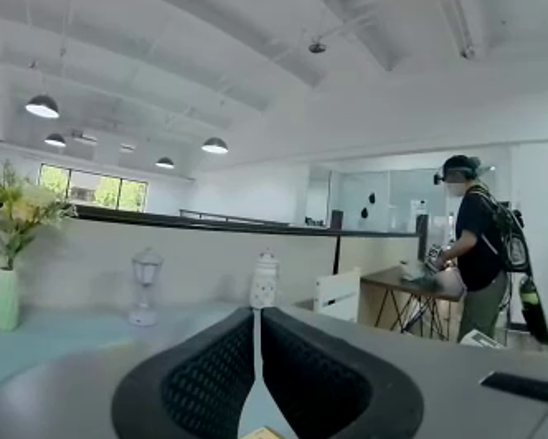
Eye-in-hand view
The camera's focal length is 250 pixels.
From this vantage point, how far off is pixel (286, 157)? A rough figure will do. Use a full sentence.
The z-distance from the camera to pixel (286, 157) is 4.8 metres.
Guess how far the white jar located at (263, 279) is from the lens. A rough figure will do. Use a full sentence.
Relative to the camera, the white jar located at (263, 279) sits at a depth of 0.8 metres.
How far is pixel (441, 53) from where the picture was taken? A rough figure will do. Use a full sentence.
The camera sees pixel (441, 53) at a depth of 2.8 metres.
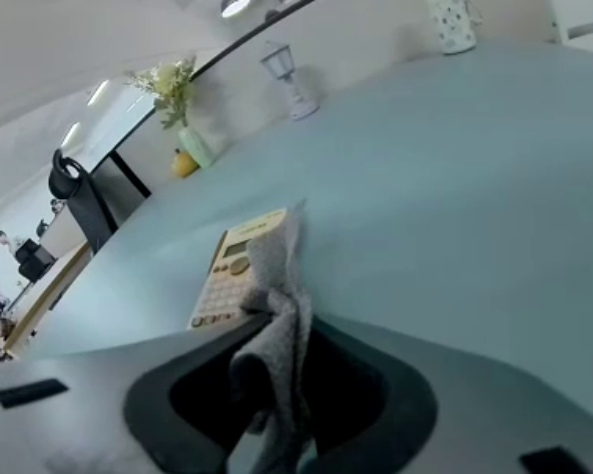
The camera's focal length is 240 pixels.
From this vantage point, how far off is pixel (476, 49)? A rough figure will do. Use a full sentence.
The z-distance from the camera to pixel (476, 49) is 0.3 metres.
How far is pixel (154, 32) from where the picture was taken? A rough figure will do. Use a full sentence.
The camera sees pixel (154, 32) at a depth of 2.7 metres.
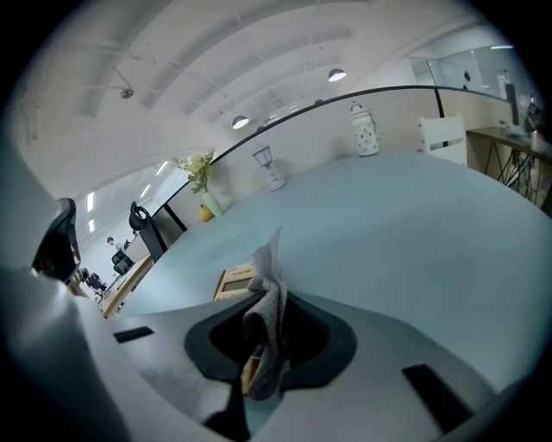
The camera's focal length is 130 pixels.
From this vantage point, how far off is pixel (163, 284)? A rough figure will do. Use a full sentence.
The z-distance from the camera to pixel (163, 284) is 0.3 metres.
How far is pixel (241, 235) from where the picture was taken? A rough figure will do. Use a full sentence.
The camera sees pixel (241, 235) at a depth of 0.3 metres.
